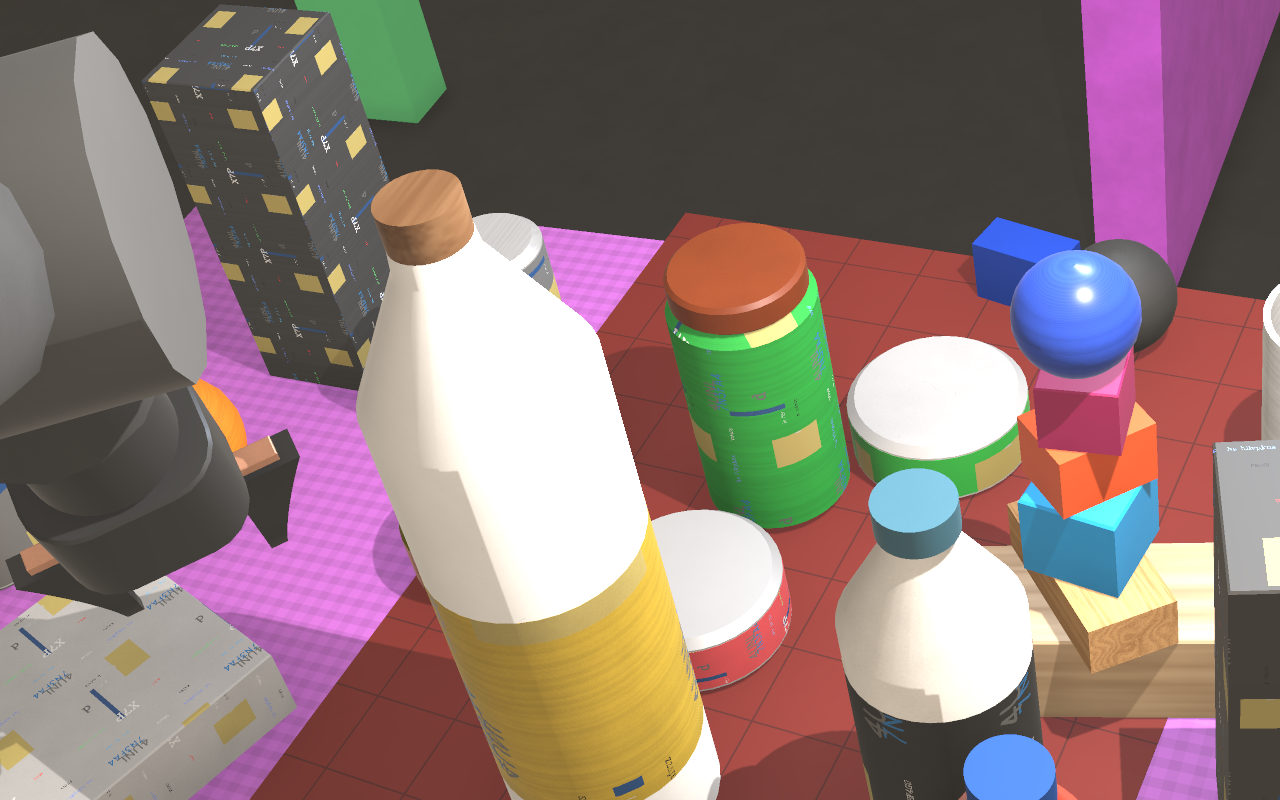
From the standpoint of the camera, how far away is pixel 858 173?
248.3 cm

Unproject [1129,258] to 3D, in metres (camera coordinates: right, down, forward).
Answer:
(0.233, -0.067, 0.918)

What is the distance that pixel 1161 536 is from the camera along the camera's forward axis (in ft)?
2.82

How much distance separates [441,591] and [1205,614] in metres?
0.30

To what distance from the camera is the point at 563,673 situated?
27.69 inches

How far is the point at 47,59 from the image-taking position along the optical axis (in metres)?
0.50

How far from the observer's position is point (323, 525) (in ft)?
3.21

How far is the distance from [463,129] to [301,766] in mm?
1974

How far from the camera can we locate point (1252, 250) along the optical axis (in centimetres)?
221.8

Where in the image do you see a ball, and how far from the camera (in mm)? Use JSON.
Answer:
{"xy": [1075, 314], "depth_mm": 664}

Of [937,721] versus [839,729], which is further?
[839,729]

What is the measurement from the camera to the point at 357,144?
1.00m

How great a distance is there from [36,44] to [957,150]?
5.324ft

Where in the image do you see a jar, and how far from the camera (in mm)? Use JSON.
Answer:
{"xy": [757, 373], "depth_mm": 839}

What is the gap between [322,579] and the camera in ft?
3.11

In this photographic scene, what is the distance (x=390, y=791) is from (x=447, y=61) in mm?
2182

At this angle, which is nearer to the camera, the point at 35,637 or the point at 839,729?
the point at 839,729

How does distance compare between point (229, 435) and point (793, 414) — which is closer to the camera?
point (793, 414)

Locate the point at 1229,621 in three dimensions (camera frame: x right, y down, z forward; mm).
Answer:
(184, 69, 603)
